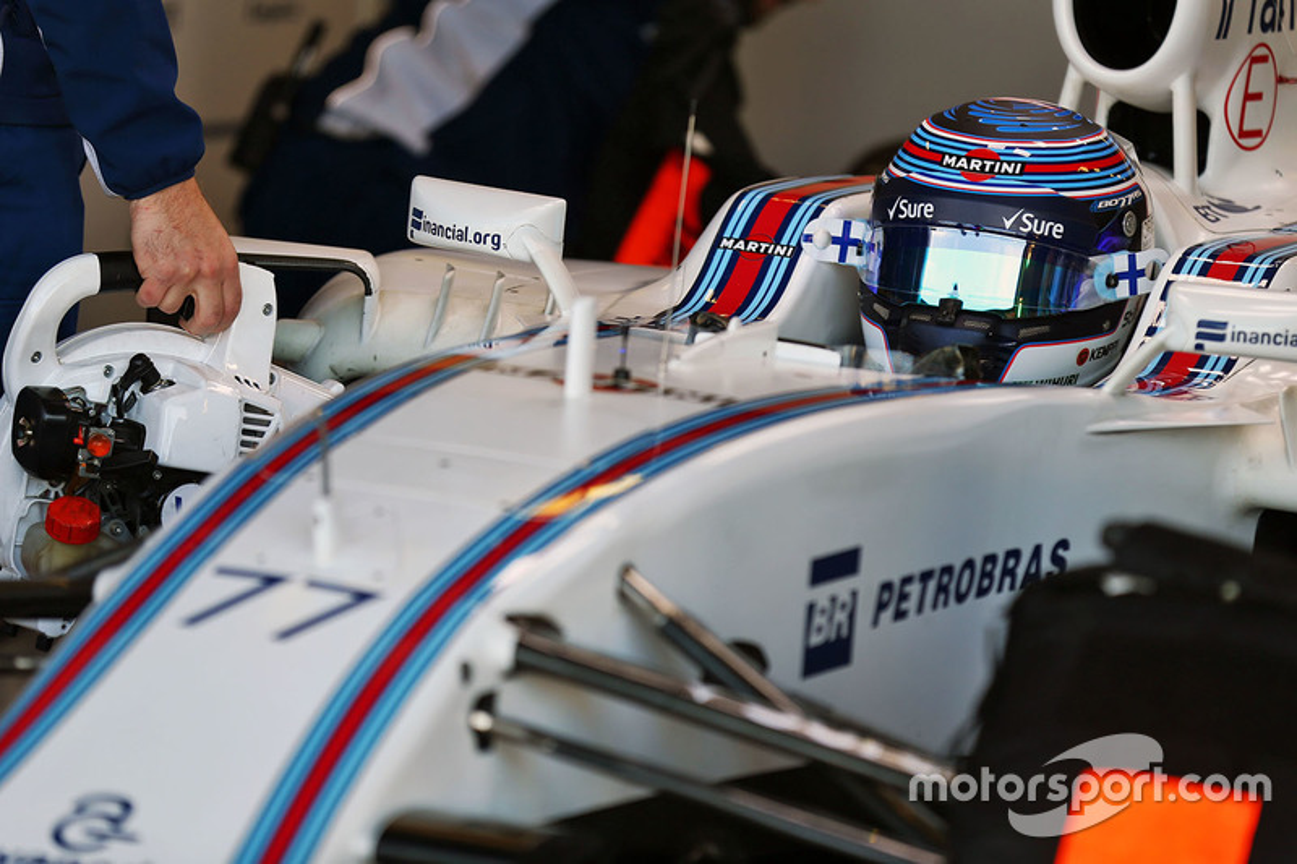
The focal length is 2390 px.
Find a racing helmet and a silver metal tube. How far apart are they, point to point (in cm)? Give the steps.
Racing helmet: at (1007, 245), depth: about 214.7 cm
Silver metal tube: at (723, 710), depth: about 151.4 cm
Gap across the image: about 44.1 cm
Depth gap = 214.7 - 151.4 = 63.3 cm
Distance = sqrt(gap across the image^2 + depth gap^2) = sqrt(44.1^2 + 63.3^2) = 77.1 cm
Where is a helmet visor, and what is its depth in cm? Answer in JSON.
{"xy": [976, 271], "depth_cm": 215.9}
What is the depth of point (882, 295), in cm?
222.7
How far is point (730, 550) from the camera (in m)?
1.663
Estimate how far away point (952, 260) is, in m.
2.169
